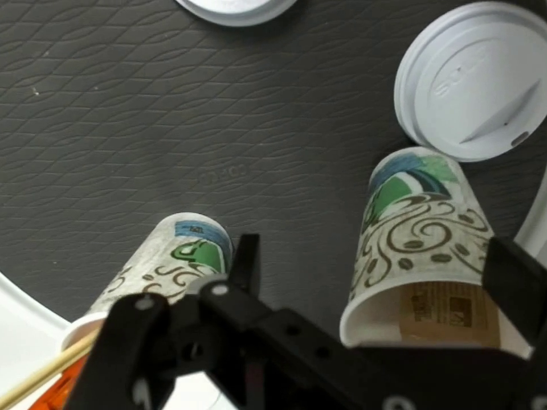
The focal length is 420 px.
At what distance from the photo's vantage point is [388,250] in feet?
0.607

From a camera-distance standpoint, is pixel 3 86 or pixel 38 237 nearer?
pixel 3 86

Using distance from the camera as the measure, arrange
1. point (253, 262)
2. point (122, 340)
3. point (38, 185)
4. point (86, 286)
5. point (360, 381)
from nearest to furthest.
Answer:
point (360, 381) < point (122, 340) < point (253, 262) < point (38, 185) < point (86, 286)

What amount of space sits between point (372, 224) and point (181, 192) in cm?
14.5

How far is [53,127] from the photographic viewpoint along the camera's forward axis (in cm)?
28.4

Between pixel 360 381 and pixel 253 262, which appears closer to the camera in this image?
pixel 360 381

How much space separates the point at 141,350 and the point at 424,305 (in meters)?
0.155

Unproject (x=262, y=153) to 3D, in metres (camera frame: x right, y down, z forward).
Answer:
(-0.007, -0.034, 0.280)

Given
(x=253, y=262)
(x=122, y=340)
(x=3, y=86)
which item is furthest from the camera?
(x=3, y=86)

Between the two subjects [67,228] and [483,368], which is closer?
[483,368]

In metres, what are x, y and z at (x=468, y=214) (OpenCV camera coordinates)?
(0.095, 0.005, 0.200)

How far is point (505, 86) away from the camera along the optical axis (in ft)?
0.749

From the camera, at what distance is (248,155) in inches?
11.09

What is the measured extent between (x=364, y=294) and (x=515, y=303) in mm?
57

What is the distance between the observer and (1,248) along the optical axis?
33.9 centimetres

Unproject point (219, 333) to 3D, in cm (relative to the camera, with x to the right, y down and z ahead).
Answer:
(-1.4, 3.4, 11.3)

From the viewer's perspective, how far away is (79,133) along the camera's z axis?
284 millimetres

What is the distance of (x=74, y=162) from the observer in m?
0.295

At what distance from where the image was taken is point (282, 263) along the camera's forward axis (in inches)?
12.79

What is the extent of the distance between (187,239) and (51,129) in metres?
0.117

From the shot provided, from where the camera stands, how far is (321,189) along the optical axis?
29.0 centimetres

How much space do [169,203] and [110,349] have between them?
0.219 m

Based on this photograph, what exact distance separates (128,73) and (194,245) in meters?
0.113
